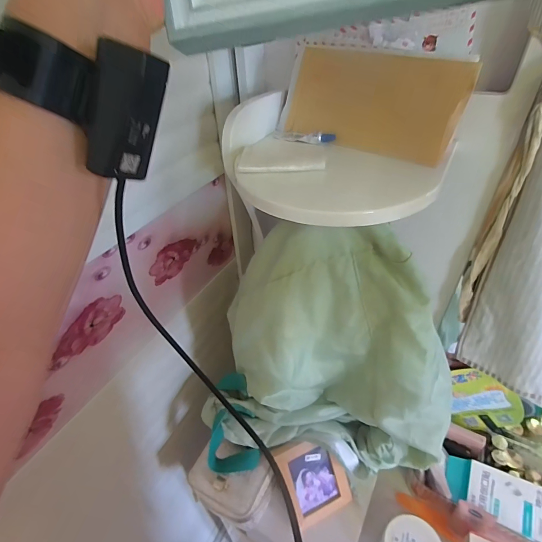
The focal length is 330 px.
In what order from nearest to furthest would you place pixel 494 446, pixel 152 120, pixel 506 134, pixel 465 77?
pixel 152 120 → pixel 465 77 → pixel 506 134 → pixel 494 446

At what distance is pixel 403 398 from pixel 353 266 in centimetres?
20.8

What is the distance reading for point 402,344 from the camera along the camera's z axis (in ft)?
1.381

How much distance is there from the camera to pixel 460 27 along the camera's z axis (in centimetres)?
38.1

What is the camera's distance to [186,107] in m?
0.450

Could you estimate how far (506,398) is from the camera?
624mm

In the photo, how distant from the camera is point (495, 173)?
431 mm

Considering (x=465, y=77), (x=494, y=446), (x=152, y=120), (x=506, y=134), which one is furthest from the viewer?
(x=494, y=446)

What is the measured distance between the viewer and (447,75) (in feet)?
1.123

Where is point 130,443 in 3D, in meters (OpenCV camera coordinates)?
(-0.247, 0.303, 0.585)

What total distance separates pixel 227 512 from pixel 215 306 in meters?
0.362

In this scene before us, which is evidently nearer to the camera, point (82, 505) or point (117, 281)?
point (117, 281)

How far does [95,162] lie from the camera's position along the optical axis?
0.620 feet

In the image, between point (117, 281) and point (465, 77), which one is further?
point (117, 281)

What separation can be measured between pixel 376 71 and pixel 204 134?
0.854 ft

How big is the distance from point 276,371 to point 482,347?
0.339 metres

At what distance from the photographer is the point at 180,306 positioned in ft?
1.911

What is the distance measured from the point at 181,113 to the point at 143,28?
9.70 inches

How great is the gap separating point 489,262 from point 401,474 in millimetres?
499

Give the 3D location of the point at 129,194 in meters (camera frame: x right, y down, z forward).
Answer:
(-0.176, -0.094, 0.413)

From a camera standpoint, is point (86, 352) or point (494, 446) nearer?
point (86, 352)

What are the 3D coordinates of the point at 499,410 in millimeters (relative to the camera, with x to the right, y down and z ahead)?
(448, 274, 653)

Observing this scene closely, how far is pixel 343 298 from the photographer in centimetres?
44.3
